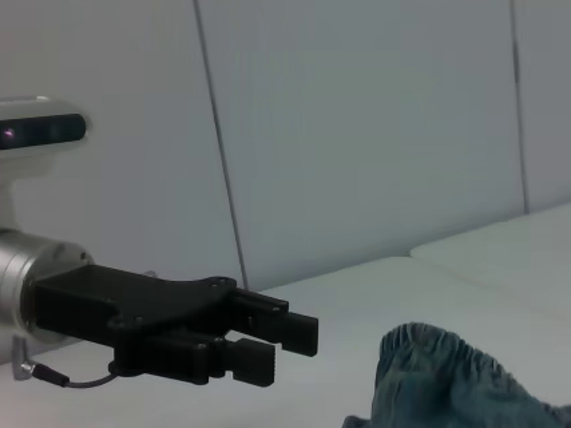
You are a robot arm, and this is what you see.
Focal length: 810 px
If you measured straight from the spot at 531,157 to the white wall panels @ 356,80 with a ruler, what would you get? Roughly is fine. 27 centimeters
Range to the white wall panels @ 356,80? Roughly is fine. 91 centimeters
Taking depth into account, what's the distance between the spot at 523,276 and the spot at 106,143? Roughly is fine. 44 centimeters
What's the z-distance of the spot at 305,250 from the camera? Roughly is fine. 94 centimeters
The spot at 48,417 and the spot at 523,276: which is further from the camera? the spot at 523,276
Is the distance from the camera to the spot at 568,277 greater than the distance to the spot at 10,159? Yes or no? yes
